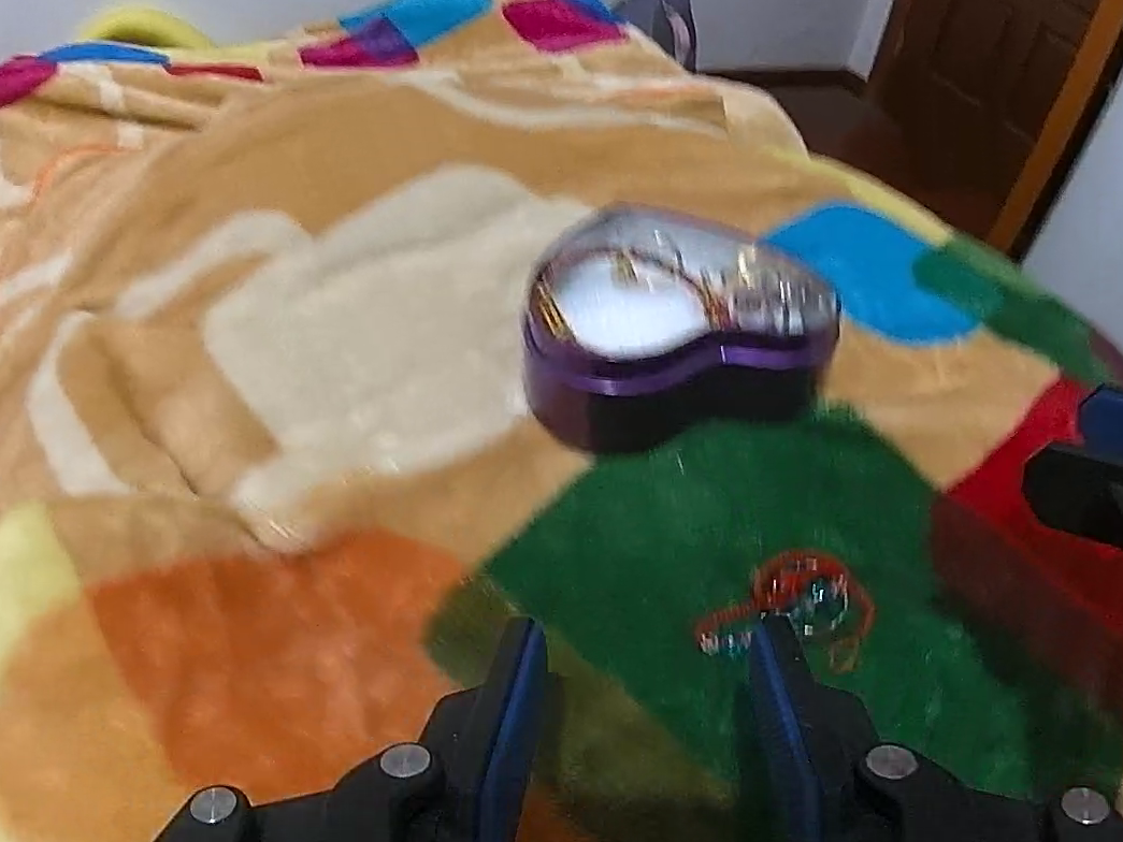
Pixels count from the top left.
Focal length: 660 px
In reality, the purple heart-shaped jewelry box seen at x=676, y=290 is 10 cm wide.
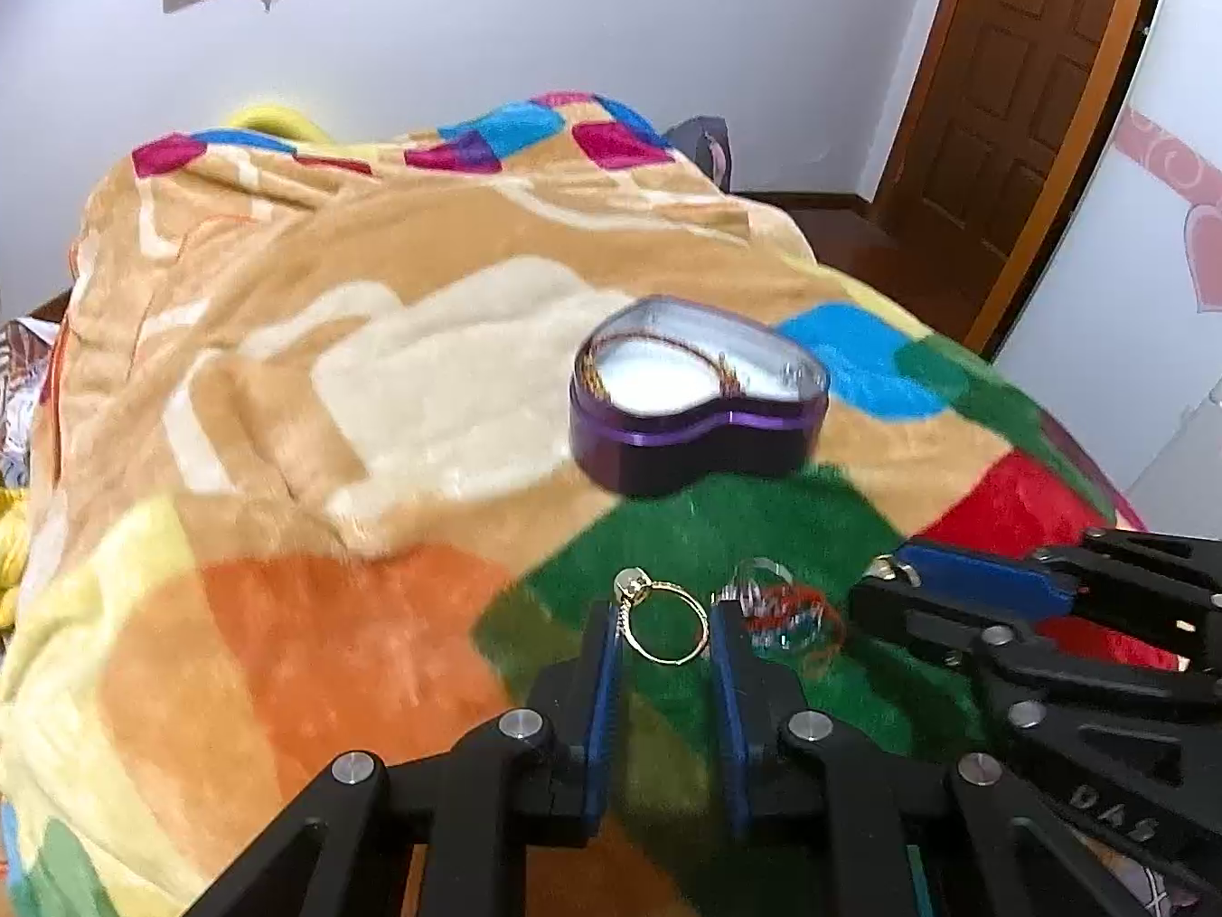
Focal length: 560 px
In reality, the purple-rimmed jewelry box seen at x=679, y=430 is 10 cm wide.
